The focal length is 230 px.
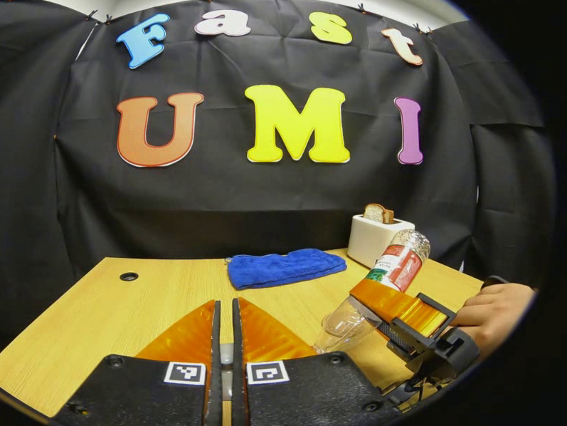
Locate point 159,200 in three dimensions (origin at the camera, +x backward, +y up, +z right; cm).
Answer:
(-60.7, 4.2, -36.8)

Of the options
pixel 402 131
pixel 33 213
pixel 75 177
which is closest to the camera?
pixel 33 213

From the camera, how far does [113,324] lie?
0.283m

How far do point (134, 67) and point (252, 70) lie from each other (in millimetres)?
450

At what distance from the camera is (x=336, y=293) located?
51.0 cm

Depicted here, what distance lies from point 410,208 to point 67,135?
132.1 cm

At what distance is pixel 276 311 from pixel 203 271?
26.6 cm

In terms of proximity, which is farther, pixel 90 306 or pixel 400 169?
pixel 400 169

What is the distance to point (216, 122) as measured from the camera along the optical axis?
25.00 inches

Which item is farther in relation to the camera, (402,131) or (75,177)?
(402,131)

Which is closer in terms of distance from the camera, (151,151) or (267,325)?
(267,325)

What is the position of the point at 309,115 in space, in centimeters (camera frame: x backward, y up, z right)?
(-68.7, 35.7, 10.3)

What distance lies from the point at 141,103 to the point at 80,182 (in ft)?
1.242

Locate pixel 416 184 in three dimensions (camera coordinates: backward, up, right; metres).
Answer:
(-0.797, 0.118, 0.545)

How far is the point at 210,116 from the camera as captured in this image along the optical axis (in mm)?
630

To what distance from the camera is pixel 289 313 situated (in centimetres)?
42.3

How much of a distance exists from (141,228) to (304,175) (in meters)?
0.551

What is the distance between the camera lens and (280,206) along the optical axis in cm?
69.4

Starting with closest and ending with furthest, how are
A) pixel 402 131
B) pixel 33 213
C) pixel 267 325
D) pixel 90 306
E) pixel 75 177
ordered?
pixel 267 325
pixel 90 306
pixel 33 213
pixel 75 177
pixel 402 131

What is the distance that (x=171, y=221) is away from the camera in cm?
63.0

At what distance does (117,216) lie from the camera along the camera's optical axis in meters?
0.582

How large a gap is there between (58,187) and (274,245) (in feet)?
2.615

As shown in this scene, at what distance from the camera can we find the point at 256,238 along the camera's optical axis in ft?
2.285
